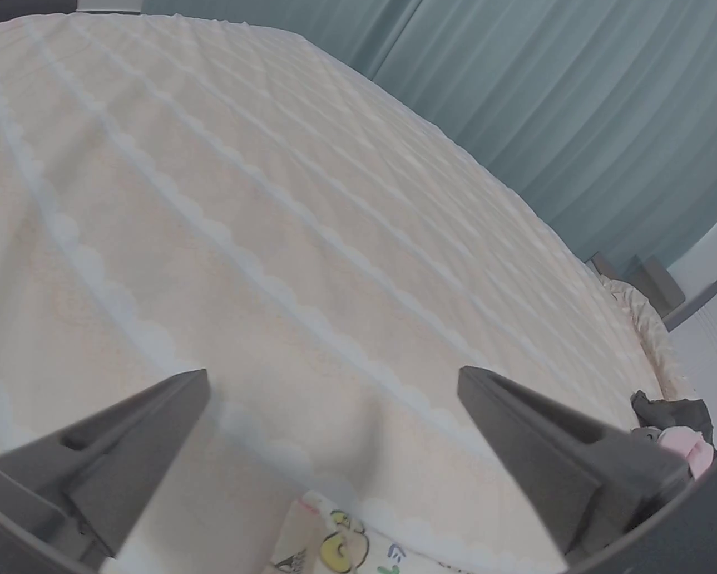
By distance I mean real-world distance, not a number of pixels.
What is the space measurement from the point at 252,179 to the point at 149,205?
0.092 meters

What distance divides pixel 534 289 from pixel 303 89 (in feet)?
1.673

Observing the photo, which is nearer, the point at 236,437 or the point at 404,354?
the point at 236,437

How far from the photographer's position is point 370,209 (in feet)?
0.959

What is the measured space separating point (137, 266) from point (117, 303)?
0.024 meters

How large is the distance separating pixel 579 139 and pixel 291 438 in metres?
1.368

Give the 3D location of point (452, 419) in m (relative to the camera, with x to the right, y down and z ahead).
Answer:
(0.067, 0.095, 0.198)

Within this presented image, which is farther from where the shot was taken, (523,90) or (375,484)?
(523,90)

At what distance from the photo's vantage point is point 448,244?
347mm

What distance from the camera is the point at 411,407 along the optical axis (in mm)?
185

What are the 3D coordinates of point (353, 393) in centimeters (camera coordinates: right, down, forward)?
(-0.2, 6.3, 16.9)

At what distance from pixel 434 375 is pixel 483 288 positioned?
0.545ft

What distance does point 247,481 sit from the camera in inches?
4.45

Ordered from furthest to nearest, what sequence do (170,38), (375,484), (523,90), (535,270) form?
(523,90) > (535,270) > (170,38) > (375,484)

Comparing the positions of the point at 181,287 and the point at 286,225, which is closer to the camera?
the point at 181,287

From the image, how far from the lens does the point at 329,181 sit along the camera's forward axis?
0.283 metres

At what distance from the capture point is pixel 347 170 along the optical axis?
31.8 cm

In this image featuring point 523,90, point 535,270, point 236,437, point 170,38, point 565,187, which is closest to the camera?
point 236,437

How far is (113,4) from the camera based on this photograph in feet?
2.579

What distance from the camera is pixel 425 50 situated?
0.877 meters

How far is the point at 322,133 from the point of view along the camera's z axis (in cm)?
34.0

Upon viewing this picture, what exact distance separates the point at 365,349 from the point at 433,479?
0.302 feet

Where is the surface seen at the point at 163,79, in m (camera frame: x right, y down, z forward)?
(-0.217, -0.224, 0.224)
